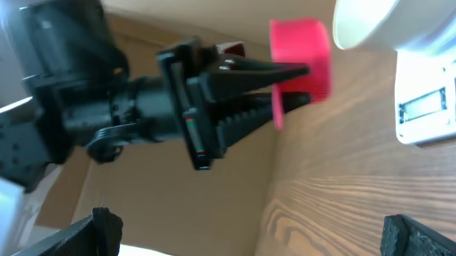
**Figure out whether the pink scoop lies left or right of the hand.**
Right.

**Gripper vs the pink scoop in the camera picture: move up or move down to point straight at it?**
Up.

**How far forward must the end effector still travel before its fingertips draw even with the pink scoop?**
18.3 cm.

